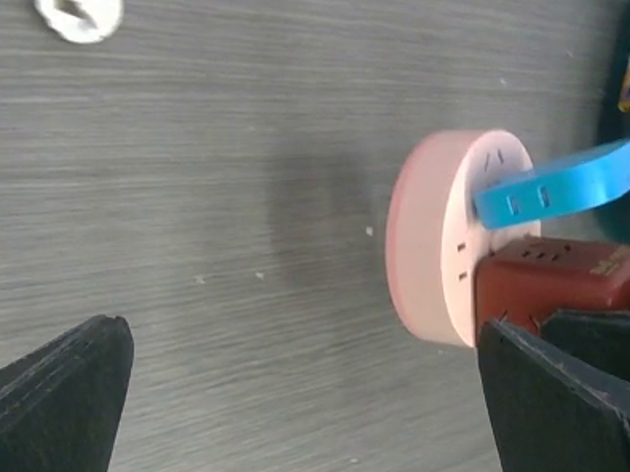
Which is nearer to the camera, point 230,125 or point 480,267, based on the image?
point 480,267

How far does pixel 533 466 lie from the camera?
112 millimetres

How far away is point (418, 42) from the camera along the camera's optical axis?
40.9 cm

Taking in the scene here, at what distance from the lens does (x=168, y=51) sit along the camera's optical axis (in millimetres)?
308

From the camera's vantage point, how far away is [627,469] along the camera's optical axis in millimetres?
80

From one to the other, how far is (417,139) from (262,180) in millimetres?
120

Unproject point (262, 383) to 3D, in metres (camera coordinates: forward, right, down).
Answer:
(0.329, -0.028, 0.078)

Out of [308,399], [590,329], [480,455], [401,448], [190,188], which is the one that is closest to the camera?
[590,329]

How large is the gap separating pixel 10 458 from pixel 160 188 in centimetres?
22.1

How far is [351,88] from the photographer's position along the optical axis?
375 millimetres

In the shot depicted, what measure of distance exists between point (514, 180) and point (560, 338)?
0.062 m

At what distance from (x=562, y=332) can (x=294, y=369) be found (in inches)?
6.06

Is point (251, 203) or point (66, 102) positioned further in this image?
point (251, 203)

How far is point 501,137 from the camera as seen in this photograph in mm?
271

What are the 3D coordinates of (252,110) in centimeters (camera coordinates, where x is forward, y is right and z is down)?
(33.4, -3.3, -6.6)

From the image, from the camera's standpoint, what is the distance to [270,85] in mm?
342

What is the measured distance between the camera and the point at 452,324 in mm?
255
